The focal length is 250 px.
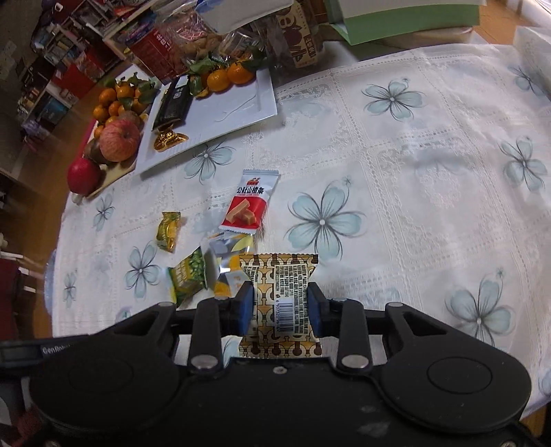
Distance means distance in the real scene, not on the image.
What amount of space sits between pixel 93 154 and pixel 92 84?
2.532m

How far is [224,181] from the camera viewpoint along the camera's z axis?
305mm

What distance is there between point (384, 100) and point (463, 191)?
145mm

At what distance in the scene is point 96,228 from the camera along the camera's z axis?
1.264 ft

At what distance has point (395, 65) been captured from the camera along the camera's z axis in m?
0.278

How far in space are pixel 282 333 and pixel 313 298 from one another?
0.118ft

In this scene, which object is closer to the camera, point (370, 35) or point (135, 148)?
point (370, 35)

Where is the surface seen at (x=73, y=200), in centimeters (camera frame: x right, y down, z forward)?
(-45.7, -5.4, 42.7)

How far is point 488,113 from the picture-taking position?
0.215 metres

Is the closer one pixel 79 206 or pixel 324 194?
pixel 324 194

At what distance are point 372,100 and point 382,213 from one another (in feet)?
0.488

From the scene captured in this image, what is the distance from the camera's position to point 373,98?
27.5cm

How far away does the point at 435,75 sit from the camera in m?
0.256

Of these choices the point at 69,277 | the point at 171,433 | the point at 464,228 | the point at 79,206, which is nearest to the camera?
the point at 171,433

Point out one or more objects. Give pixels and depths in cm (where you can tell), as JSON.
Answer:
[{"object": "white plate", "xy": [238, 106], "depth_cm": 34.5}, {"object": "brown-and-cream patterned packet", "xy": [279, 292], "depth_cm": 14.2}, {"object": "green-edged box", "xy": [406, 17]}]

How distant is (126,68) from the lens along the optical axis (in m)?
1.539

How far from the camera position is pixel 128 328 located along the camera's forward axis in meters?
0.070

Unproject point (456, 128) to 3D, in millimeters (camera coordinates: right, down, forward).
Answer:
(200, -111, 228)
